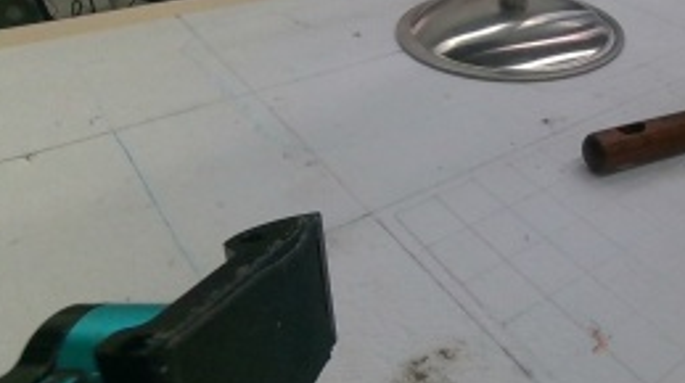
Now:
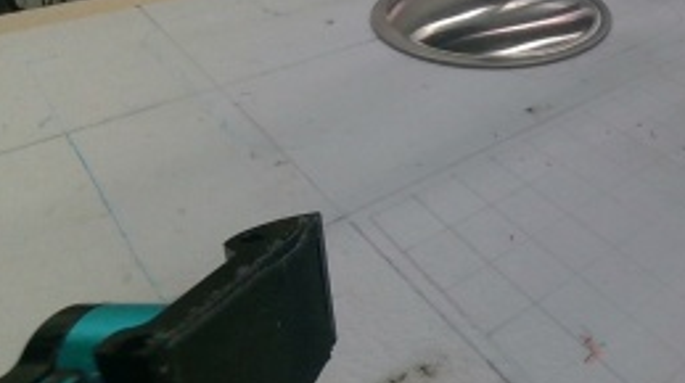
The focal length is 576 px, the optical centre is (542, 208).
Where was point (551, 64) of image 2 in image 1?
[567, 79]
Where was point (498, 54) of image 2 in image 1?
[516, 68]
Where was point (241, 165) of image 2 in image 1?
[275, 164]
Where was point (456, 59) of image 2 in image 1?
[477, 72]
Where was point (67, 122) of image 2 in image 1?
[114, 121]
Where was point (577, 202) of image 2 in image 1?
[589, 206]
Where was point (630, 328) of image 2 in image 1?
[636, 323]
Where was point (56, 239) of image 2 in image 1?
[106, 226]
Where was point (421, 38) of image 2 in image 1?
[444, 51]
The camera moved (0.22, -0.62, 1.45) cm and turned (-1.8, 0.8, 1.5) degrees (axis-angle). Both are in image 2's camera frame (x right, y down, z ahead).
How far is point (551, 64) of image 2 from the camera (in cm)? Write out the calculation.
In image 1: (567, 79)
Lens distortion: small
With the camera's turn undone = (567, 79) rotated by (1.8, -0.8, -1.5) degrees = (555, 59)
Parallax in y = 59 - 64 = -5 px, too small to triangulate
Depth by eye ≈ 32.2 cm
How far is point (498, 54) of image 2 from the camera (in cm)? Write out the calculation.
In image 1: (516, 68)
Lens distortion: small
With the camera's turn undone = (516, 68) rotated by (1.8, -0.8, -1.5) degrees = (504, 49)
Parallax in x = 504 - 498 = 6 px, too small to triangulate
Depth by eye ≈ 32.0 cm
